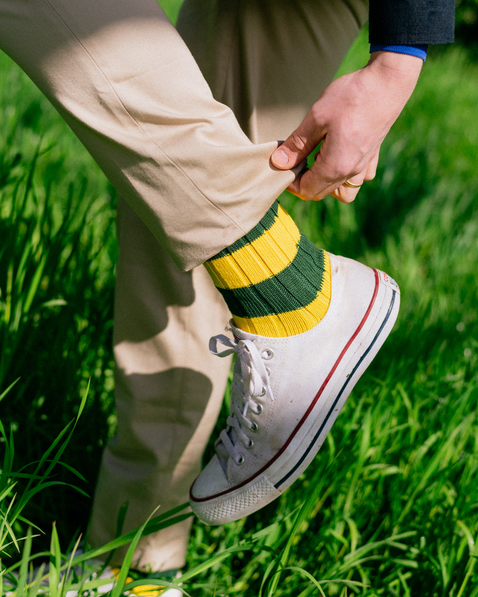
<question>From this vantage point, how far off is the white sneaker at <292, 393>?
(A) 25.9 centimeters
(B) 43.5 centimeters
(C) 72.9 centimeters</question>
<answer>(C)</answer>
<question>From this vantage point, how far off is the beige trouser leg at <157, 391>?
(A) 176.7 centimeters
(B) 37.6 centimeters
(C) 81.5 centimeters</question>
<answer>(C)</answer>
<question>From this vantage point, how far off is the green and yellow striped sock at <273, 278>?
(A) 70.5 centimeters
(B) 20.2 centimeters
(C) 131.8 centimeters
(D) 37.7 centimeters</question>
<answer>(A)</answer>
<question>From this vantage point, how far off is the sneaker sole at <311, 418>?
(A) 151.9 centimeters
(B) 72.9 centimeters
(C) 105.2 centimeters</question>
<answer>(B)</answer>
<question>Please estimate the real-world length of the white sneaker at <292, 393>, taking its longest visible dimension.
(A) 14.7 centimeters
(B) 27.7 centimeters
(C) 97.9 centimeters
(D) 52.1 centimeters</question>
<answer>(B)</answer>
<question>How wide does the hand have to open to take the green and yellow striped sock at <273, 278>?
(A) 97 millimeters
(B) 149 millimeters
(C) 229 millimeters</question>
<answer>(A)</answer>
